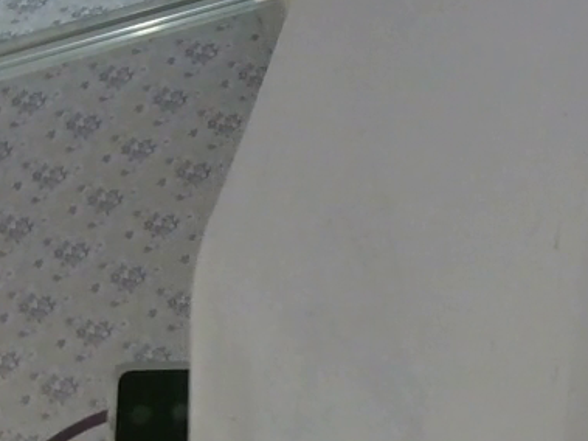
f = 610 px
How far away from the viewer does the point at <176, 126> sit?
Its depth is about 0.898 m.
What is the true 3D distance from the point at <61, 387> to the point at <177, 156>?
0.358 m or so.
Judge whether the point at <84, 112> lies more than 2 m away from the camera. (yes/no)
no
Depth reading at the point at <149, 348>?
I'd estimate 0.839 m.
